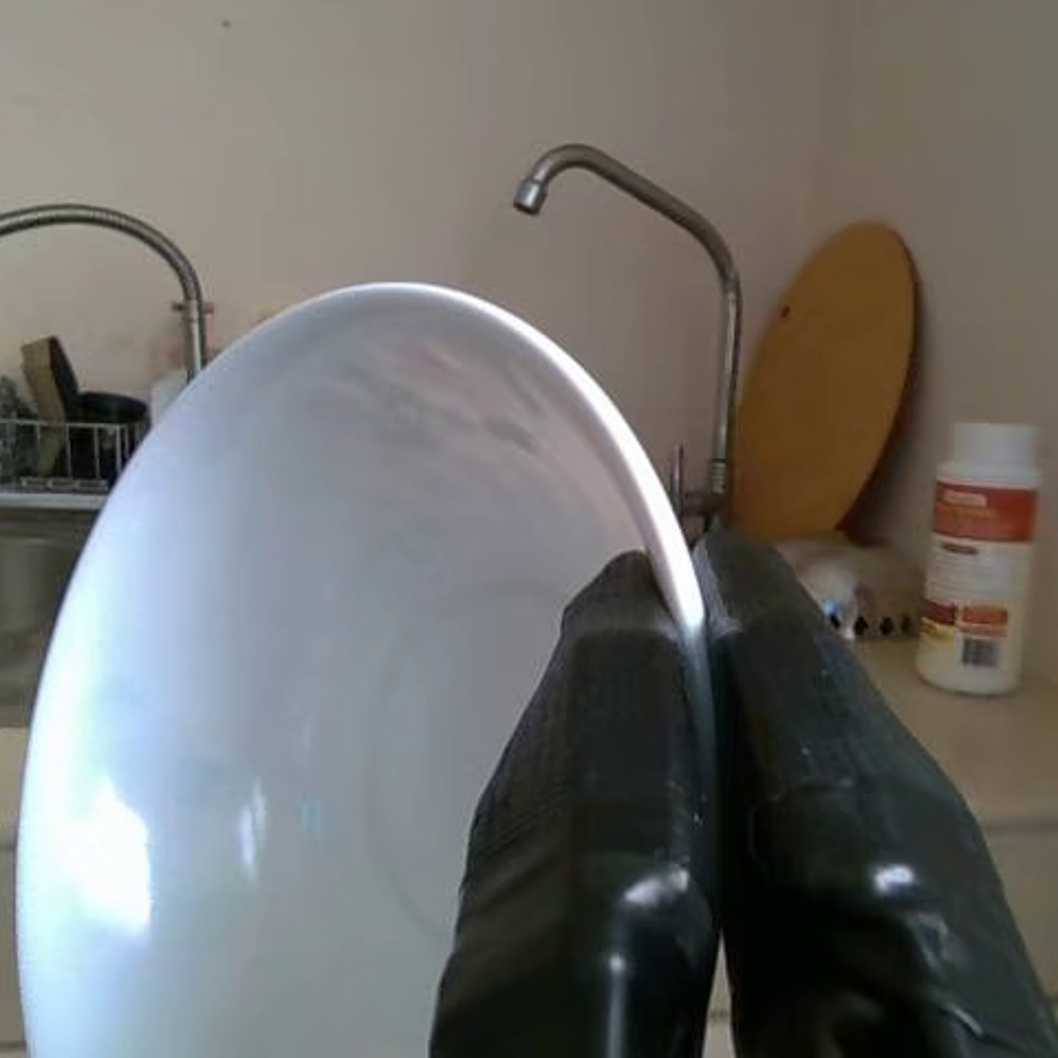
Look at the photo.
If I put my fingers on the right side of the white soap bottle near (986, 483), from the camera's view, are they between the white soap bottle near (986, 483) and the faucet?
no
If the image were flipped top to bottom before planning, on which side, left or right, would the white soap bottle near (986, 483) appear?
right
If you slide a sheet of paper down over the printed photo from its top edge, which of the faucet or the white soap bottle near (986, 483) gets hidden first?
the faucet
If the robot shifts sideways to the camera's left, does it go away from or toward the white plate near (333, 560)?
toward
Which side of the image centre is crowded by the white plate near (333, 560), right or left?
left
